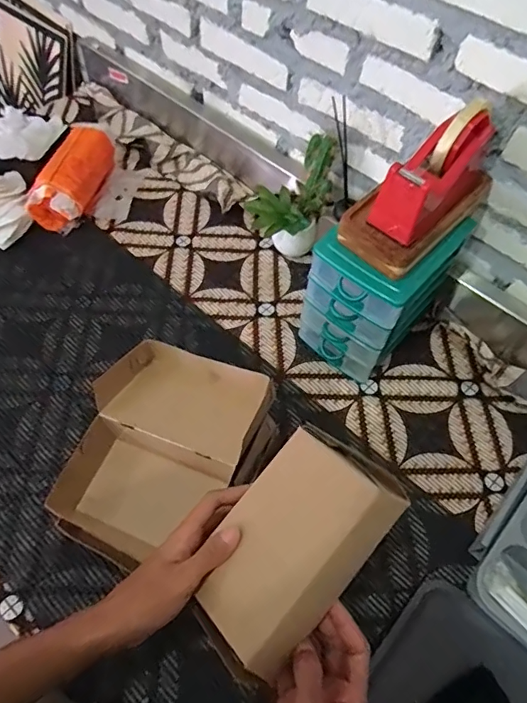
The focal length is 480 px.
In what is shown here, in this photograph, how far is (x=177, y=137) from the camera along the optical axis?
1010 millimetres

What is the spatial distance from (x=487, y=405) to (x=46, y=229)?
0.783 metres

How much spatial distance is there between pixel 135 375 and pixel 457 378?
1.552 ft

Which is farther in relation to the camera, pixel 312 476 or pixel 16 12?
pixel 16 12

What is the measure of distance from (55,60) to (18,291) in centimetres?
67.6

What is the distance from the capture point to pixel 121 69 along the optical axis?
1.007m

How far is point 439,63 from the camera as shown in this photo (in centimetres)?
57.1

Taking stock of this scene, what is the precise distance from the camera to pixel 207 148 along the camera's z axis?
0.973 m

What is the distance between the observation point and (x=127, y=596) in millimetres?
367

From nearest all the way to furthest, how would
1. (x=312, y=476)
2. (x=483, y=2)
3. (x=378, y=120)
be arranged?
(x=312, y=476), (x=483, y=2), (x=378, y=120)

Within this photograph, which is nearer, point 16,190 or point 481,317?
point 481,317

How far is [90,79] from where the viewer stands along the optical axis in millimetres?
1049

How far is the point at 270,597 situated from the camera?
0.361 metres

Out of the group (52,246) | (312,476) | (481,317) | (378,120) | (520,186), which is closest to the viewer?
(312,476)

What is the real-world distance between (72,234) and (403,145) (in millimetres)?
569

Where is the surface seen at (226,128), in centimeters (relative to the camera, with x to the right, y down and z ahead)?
(-7.3, -43.7, 93.7)

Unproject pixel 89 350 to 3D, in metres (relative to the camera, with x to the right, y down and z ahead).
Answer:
(-0.265, -0.002, 0.729)

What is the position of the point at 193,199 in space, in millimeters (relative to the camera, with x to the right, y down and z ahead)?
(-132, -288, 903)

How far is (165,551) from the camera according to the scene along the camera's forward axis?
1.269ft

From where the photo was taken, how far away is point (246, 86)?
807 mm

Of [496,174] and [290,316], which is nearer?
[496,174]

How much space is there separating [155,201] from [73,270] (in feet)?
0.727

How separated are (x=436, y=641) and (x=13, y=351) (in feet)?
2.231
